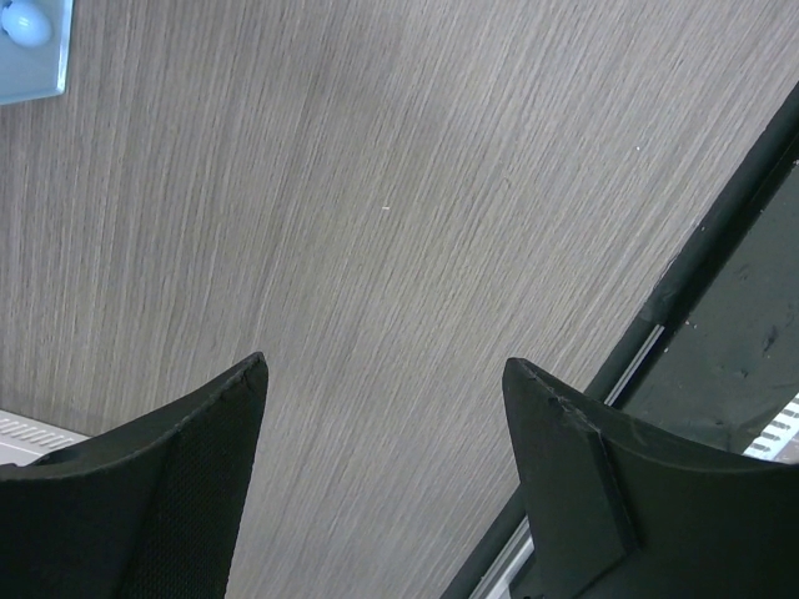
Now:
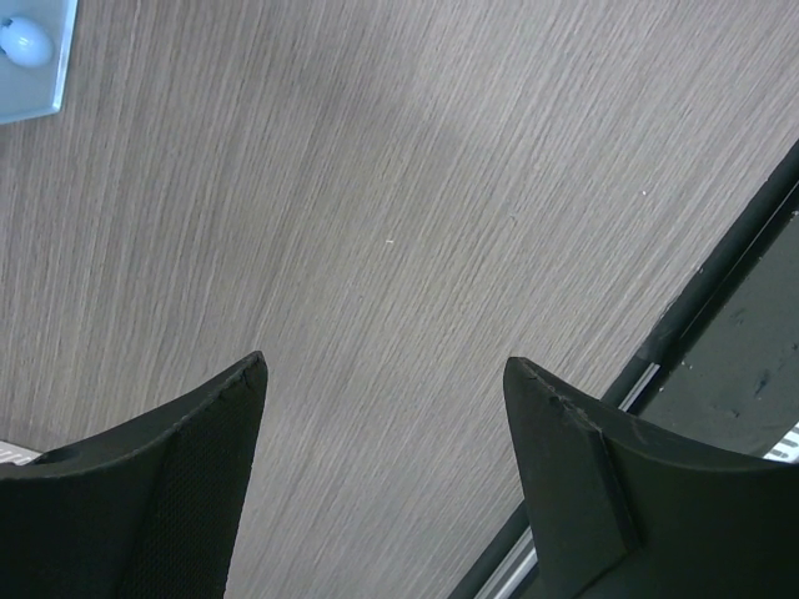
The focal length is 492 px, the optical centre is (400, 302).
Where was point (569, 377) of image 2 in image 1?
[572, 341]
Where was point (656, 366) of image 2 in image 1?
[661, 327]
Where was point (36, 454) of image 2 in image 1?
[60, 430]
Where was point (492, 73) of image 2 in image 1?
[478, 33]
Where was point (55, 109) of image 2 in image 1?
[60, 90]
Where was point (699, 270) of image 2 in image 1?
[699, 225]
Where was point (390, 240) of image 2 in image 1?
[386, 206]
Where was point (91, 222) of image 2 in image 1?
[99, 201]
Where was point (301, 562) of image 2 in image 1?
[316, 533]
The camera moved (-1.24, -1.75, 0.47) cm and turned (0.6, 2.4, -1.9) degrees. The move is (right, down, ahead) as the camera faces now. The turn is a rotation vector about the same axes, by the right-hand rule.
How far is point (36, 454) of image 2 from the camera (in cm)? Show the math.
Same point in image 1: (60, 430)
Lens distortion: small
Without the rotation = (60, 430) rotated by (-0.6, -2.4, 1.9) degrees = (23, 427)
Shift in y = 427 − 454 = -27 px
Pixels from centre = 427 − 302 = 125 px
Depth = (focal length × move down − pixels from centre × move ahead) ÷ shift = (492 × (-1.75) − 125 × 0.47) ÷ (-27) = (-861 − 58.75) ÷ (-27) = -919.75 ÷ (-27) = 34.1 cm
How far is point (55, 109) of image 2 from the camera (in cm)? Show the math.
Same point in image 1: (60, 90)
Lens distortion: small
Without the rotation = (60, 90) rotated by (-0.6, -2.4, 1.9) degrees = (38, 78)
Shift in y = 78 − 109 = -31 px
Pixels from centre = 78 − 302 = -224 px
Depth = (focal length × move down − pixels from centre × move ahead) ÷ shift = (492 × (-1.75) − (-224) × 0.47) ÷ (-31) = (-861 − (-105.28)) ÷ (-31) = -755.72 ÷ (-31) = 24.4 cm
